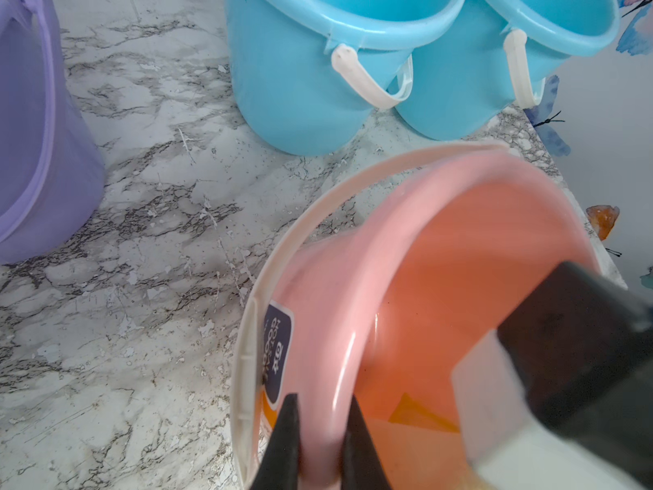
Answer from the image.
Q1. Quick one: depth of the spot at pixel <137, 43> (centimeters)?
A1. 32.3 centimeters.

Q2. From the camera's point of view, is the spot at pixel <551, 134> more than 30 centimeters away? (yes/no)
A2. Yes.

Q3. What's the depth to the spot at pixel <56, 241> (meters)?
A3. 0.227 meters.

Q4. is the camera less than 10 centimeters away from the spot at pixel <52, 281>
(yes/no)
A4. No.

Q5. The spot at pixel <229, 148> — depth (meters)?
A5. 0.321 meters.

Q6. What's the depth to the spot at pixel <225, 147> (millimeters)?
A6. 319 millimeters.

